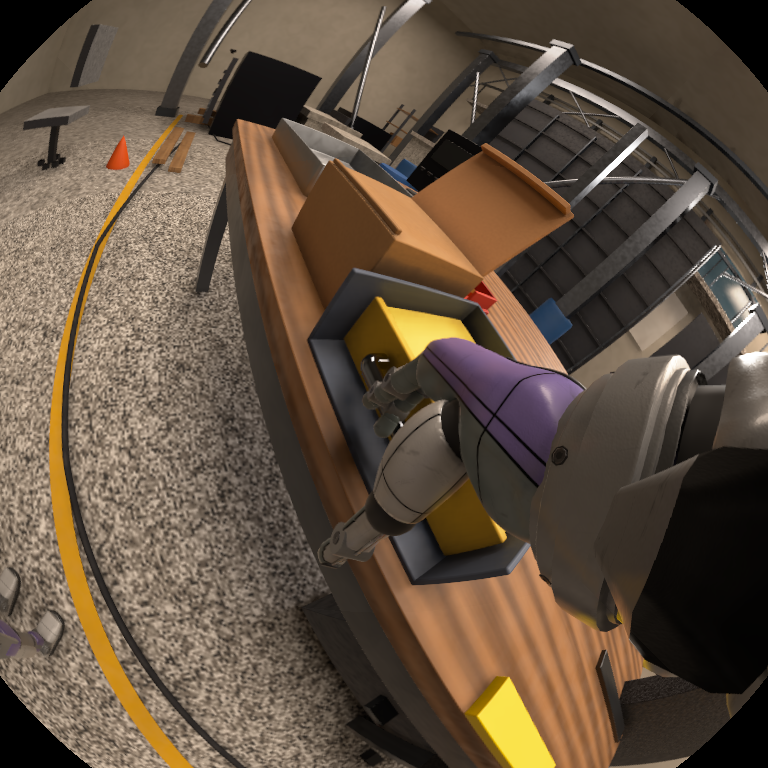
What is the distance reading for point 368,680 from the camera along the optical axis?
477 millimetres

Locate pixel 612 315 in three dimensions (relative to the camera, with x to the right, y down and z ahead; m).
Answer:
(3.333, -0.999, 3.245)

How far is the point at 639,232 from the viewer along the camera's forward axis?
2.250m

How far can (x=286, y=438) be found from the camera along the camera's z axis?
13.85 inches

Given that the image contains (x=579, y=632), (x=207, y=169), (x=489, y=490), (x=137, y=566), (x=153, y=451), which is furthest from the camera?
(x=207, y=169)

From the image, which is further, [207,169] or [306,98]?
[306,98]

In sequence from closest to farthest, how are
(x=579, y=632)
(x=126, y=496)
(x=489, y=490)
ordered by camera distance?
(x=489, y=490) < (x=579, y=632) < (x=126, y=496)

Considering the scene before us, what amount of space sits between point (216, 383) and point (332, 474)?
1.060m

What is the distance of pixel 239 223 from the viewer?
0.513m

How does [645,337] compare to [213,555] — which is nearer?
[213,555]

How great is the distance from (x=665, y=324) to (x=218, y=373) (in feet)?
21.386

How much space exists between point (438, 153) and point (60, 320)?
214.0cm

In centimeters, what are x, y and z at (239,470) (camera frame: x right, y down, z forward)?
(-53.2, 31.8, 94.8)

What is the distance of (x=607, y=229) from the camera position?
305.1 cm

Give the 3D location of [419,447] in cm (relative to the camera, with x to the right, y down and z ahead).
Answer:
(1.1, 2.0, 8.9)

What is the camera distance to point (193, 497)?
790 millimetres

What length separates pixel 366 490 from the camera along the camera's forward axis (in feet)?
0.787

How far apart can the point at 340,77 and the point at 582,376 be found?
7897 mm

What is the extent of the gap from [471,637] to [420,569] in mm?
105

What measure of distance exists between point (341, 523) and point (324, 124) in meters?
4.966

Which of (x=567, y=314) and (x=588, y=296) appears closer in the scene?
(x=588, y=296)

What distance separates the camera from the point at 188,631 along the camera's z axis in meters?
0.515

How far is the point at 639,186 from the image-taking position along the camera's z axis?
244.8cm
